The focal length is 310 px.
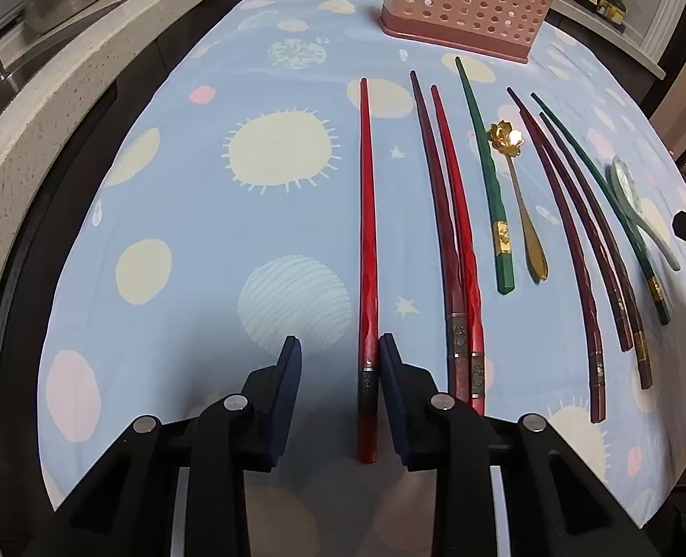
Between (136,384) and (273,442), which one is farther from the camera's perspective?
(136,384)

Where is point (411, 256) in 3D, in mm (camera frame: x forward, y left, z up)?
(145, -32, 11)

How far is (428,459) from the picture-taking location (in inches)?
2.59

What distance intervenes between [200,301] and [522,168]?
8.25 inches

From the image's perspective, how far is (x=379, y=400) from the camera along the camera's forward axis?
0.118 m

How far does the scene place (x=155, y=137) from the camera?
16.7 cm

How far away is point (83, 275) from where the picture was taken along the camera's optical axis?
12.7 cm

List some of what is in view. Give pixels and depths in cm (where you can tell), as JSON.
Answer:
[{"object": "pink perforated utensil holder", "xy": [464, 1]}, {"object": "gold spoon", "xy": [521, 198], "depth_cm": 16.5}]

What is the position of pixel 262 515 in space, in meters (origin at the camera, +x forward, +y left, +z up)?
(0.095, 0.031, -0.096)

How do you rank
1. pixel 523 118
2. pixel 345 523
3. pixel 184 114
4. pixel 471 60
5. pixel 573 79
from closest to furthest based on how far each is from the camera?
pixel 345 523
pixel 184 114
pixel 523 118
pixel 471 60
pixel 573 79

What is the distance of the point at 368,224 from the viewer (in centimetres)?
15.0

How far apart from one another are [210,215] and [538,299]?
0.175 m

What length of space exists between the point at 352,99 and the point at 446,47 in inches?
6.32

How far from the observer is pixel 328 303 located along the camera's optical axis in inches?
5.26

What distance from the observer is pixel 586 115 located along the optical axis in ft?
0.736

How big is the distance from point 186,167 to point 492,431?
0.626ft

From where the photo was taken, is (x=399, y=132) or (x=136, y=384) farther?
(x=399, y=132)

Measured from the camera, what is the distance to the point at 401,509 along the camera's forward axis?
99 millimetres
